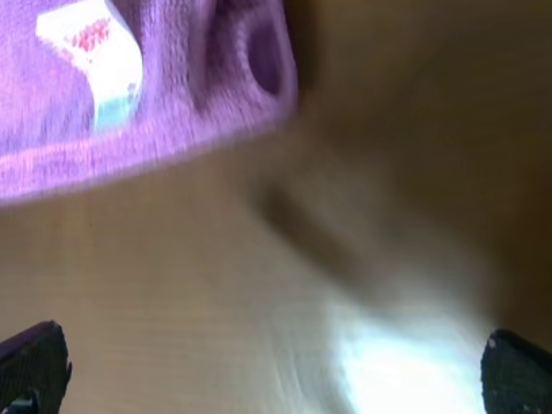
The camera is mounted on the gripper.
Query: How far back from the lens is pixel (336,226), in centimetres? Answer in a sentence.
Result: The z-distance from the camera to pixel (336,226) is 12.4 centimetres.
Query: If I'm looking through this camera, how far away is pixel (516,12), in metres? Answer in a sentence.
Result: In this image, the depth of pixel (516,12) is roughly 0.099 metres.
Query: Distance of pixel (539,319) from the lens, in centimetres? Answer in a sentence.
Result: In this image, the depth of pixel (539,319) is roughly 9.9 centimetres.
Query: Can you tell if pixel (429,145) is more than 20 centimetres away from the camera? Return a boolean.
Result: False
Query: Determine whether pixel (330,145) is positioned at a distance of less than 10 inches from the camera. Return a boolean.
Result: True
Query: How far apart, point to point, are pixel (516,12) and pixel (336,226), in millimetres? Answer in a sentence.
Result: The straight-line distance between pixel (516,12) and pixel (336,226) is 67 millimetres.
